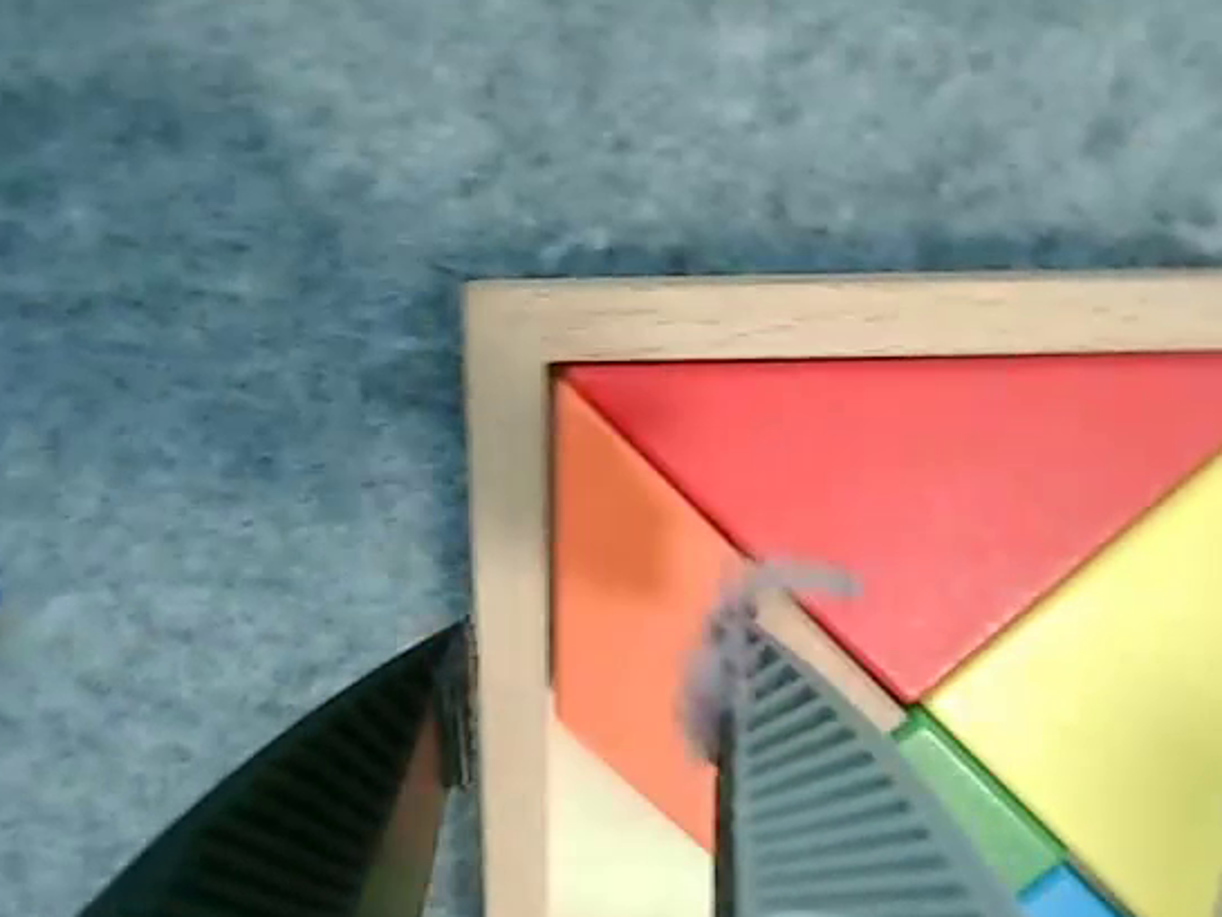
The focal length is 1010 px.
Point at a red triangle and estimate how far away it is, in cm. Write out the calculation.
Pixel: (956, 478)
Endpoints: (894, 359), (900, 695)
Span in the image = sqrt((900 - 894)**2 + (695 - 359)**2) = 336 px
Real span ~ 4.8 cm
Depth = focal length * real span / span in the image = 1010 * 4.8 / 336 = 14.4 cm
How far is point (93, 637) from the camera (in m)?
0.153
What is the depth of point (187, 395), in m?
0.142
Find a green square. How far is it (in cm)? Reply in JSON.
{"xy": [1014, 844], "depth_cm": 15.1}
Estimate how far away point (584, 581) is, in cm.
14.0
